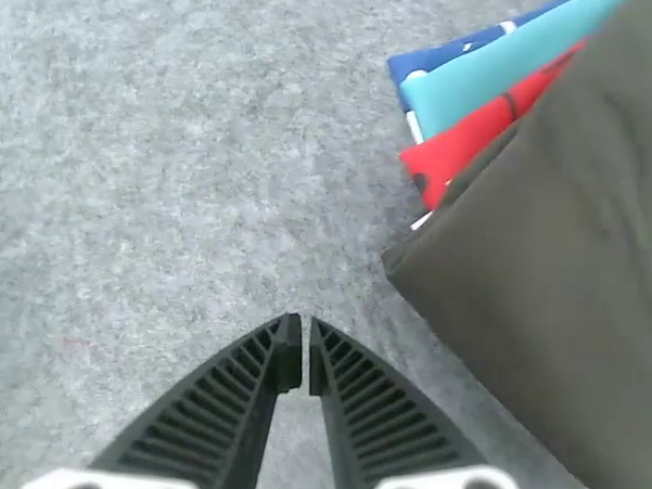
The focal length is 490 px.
Question: Does the red shirt at [465, 151] sit beyond the 300 mm mark from the camera? True or false?
Answer: False.

Question: How far from the camera would you say the blue patterned shirt at [444, 55] is, in mm? Leave out the unit.
Answer: 234

Question: Tell me the distance between the dark olive shirt at [563, 260] and the point at [510, 114]. Give it in mm. Leave out the unit.
Answer: 73

Question: What distance is the point at [489, 101] from the camera at, in mm? Leave out the unit.
Answer: 211

Question: What's the depth to the dark olive shirt at [563, 260], in mm? Leave out the unit.
Answer: 163

